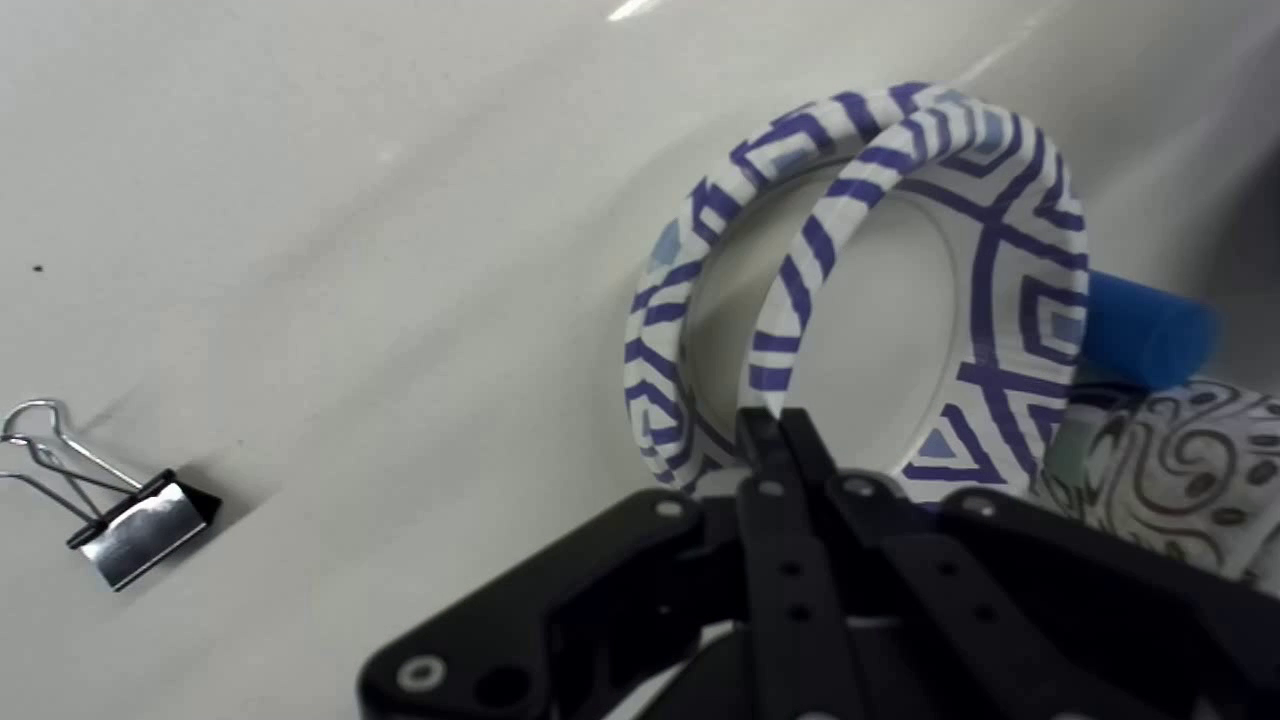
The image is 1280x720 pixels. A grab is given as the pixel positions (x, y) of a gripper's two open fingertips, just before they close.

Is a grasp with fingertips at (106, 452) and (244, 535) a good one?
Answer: Yes

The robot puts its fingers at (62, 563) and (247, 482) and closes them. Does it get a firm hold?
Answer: Yes

